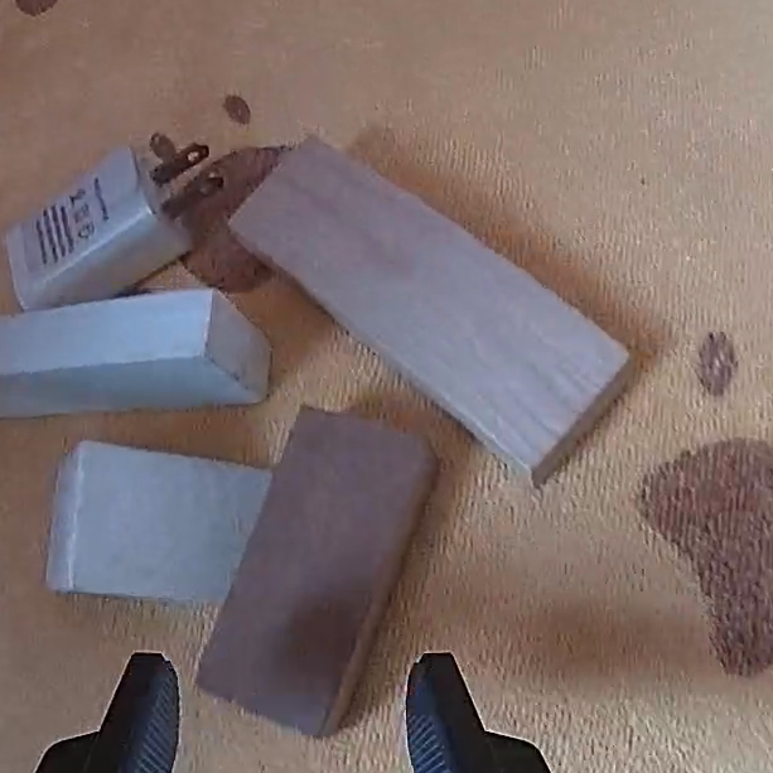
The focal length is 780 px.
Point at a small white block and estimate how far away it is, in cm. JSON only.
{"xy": [155, 526], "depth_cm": 15.3}
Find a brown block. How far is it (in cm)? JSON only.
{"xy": [319, 556], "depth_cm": 14.4}
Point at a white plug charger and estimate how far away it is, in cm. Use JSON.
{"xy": [91, 228], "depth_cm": 17.8}
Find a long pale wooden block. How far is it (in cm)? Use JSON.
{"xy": [91, 358], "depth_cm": 15.7}
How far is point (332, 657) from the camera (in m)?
0.140
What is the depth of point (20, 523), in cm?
19.1
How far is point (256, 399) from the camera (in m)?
0.170
